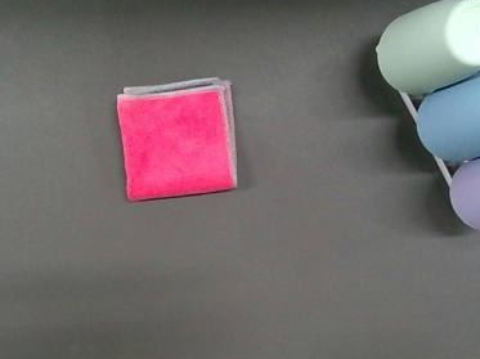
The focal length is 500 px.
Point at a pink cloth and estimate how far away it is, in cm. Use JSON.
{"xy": [176, 144], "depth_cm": 53.9}
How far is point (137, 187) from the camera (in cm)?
55.0
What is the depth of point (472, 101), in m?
0.408
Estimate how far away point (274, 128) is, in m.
0.550
